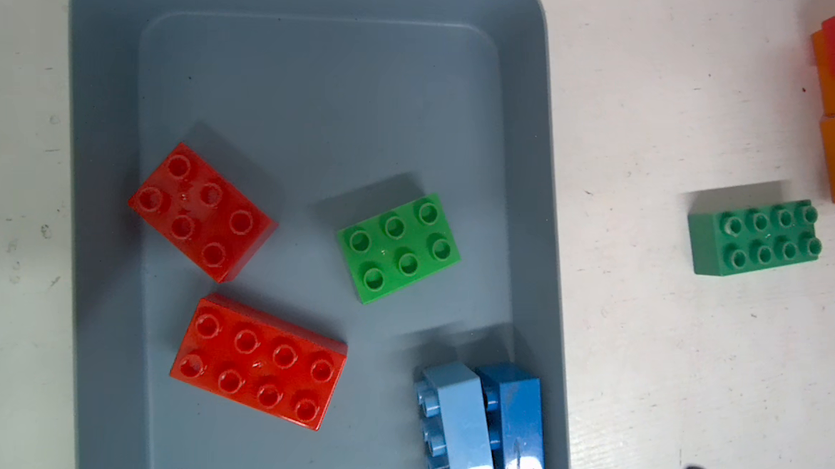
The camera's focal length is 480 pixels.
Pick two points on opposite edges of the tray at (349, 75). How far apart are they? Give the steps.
Real size ~ 18.7 cm
Edges: (75, 299), (558, 290)
Size in pixels = sqrt((558 - 75)**2 + (299 - 290)**2) = 483 px
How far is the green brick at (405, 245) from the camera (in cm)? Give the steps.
Real size ~ 4.7 cm
Edges: (348, 268), (449, 228)
Size in pixels = sqrt((449 - 348)**2 + (268 - 228)**2) = 109 px
Depth = focal length * real size / size in pixels = 480 * 4.7 / 109 = 20.7 cm
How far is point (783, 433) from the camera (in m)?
0.275
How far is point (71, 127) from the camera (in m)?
0.170
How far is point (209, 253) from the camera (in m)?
0.195
